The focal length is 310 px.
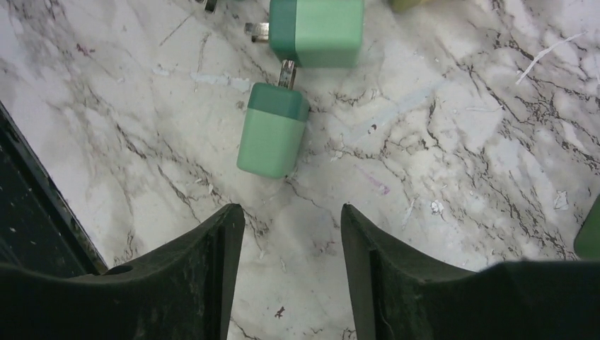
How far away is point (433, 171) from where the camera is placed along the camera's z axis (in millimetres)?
183

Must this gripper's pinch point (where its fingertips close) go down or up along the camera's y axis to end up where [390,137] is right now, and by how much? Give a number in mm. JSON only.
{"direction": "up", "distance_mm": 39}

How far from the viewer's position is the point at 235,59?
193mm

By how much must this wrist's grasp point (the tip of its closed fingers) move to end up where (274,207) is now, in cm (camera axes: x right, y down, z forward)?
(-1.2, 0.4, 4.9)

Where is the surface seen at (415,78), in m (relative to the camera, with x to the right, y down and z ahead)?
(0.067, -0.055, 0.180)

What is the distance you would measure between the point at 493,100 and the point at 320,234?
0.13 m

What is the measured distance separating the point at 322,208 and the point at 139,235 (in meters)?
0.13

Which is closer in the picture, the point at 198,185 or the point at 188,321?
the point at 188,321

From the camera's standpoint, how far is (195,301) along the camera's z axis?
81 millimetres

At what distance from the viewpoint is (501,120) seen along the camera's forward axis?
0.18 metres

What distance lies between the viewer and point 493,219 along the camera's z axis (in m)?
0.18

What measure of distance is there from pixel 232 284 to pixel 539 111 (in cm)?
18.8

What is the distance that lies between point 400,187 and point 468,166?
0.04 meters

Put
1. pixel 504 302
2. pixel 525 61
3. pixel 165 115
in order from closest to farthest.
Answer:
pixel 504 302 → pixel 525 61 → pixel 165 115

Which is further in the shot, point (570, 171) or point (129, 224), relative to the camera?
point (129, 224)

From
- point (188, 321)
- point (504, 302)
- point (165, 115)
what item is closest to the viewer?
point (504, 302)

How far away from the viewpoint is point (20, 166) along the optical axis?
221 millimetres

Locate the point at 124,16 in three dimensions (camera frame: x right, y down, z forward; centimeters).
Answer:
(-11.6, -10.2, 20.0)

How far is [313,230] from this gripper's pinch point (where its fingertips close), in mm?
52

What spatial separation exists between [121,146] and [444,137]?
0.21m

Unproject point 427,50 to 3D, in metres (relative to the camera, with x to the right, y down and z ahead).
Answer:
(0.073, -0.070, 0.177)

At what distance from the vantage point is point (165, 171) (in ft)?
0.68

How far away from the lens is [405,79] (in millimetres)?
180

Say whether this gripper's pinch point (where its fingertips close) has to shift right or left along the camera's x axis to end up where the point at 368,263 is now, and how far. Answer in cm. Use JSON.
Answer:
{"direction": "right", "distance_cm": 2.3}

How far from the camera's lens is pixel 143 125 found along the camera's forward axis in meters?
0.20

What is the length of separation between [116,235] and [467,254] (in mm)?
233

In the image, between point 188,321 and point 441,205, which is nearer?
point 188,321
